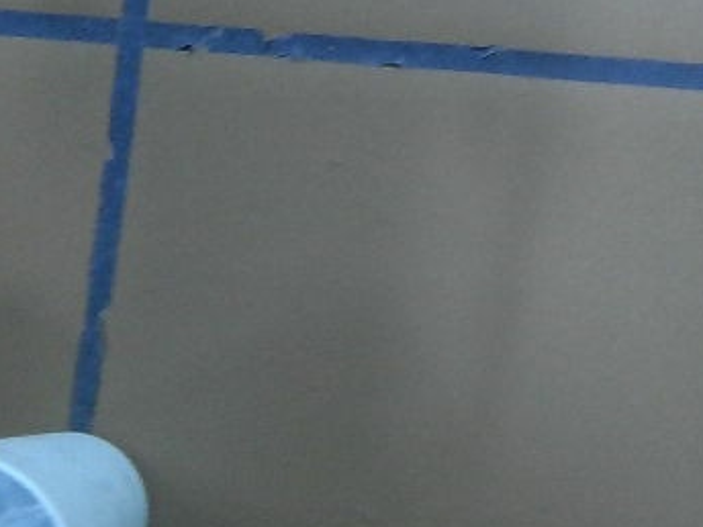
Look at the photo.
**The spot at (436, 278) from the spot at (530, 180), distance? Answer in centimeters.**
4.9 centimeters

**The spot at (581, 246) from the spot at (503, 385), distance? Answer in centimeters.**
5.7 centimeters

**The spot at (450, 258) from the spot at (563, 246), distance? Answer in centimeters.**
4.1 centimeters

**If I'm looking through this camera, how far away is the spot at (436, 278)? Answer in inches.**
13.5 inches

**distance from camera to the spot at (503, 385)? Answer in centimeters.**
34.0 centimeters

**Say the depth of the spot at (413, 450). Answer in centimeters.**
34.5 centimeters

